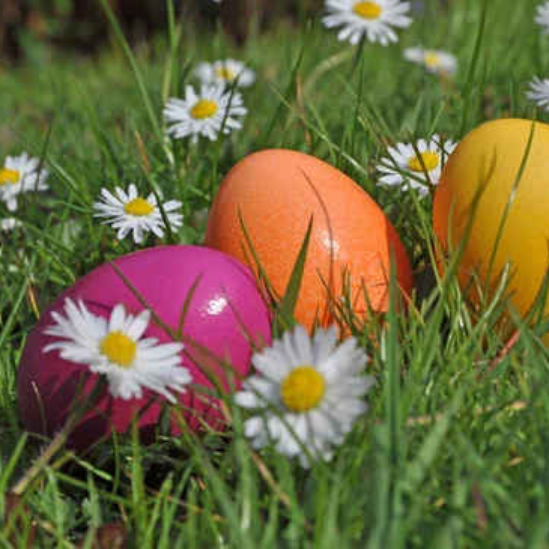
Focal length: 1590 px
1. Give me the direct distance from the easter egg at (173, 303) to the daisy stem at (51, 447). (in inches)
~1.6in
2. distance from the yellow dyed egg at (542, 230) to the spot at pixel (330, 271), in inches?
~1.8in
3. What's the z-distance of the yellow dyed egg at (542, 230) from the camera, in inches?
~12.7in
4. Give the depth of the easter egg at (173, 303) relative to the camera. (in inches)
~12.3in
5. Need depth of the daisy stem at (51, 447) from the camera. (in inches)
~11.4in
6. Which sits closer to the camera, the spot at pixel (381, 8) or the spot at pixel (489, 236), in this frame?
the spot at pixel (489, 236)
